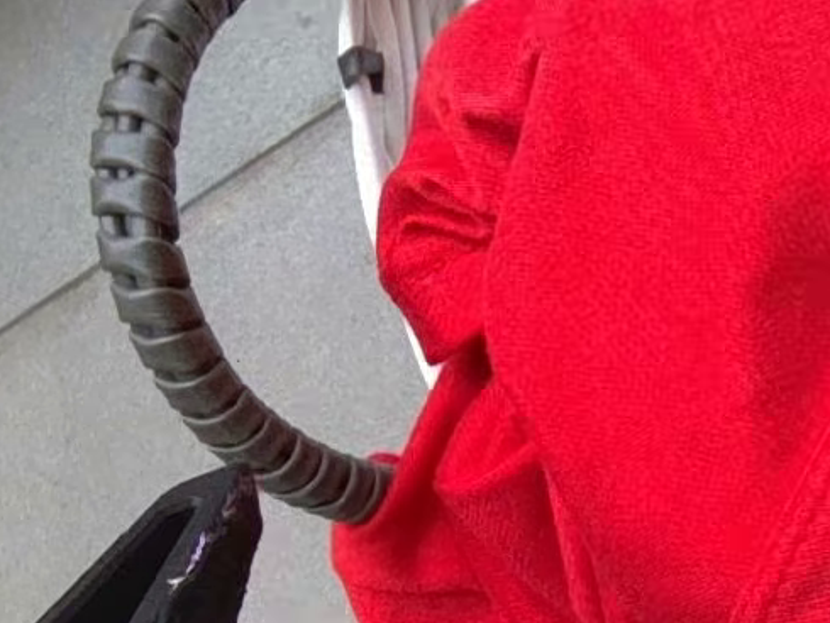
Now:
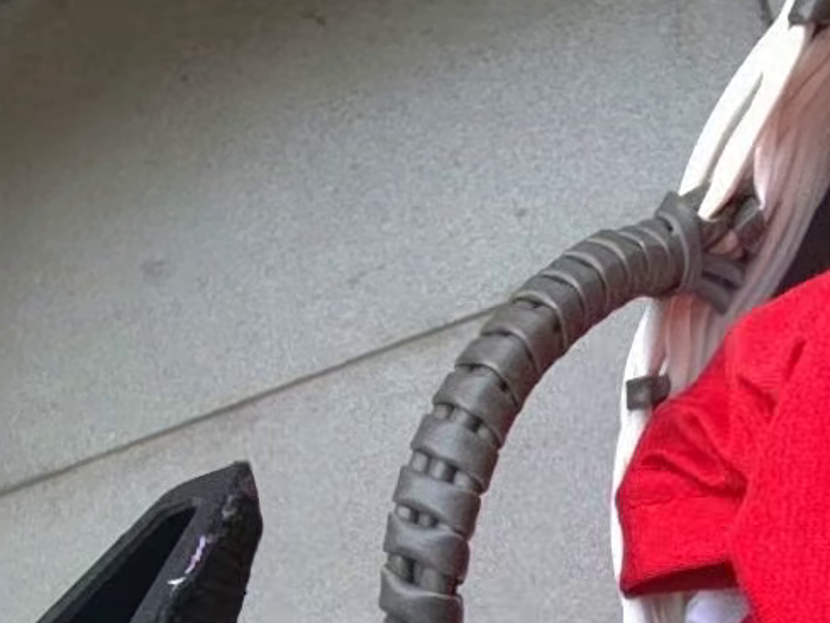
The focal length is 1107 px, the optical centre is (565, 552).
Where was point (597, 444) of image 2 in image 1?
hidden
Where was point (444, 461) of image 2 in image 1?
[133, 121]
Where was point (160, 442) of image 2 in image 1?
[5, 338]
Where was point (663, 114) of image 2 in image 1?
out of view
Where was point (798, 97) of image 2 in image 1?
out of view
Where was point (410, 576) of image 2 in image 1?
[126, 235]
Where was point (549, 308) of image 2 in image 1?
out of view
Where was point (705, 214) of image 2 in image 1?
out of view
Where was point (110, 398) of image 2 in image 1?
out of view
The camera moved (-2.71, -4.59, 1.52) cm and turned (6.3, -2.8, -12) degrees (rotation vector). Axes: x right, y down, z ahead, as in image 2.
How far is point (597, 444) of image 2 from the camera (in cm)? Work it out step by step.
In image 1: hidden, so can't triangulate
Depth ≈ 56.0 cm
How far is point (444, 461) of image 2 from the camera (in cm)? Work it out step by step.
In image 1: (133, 121)
Lens distortion: small
Without the rotation = (133, 121) rotated by (-6.3, 2.8, 12) degrees = (290, 191)
Disparity in y = 191 − 461 = -270 px
Pixels from centre = 191 − 552 = -361 px
Depth = (focal length × move down − pixels from centre × move ahead) ÷ disparity = (1107 × (-4.59) − (-361) × 1.52) ÷ (-270) = (-5081.13 − (-548.72)) ÷ (-270) = -4532.41 ÷ (-270) = 16.8 cm
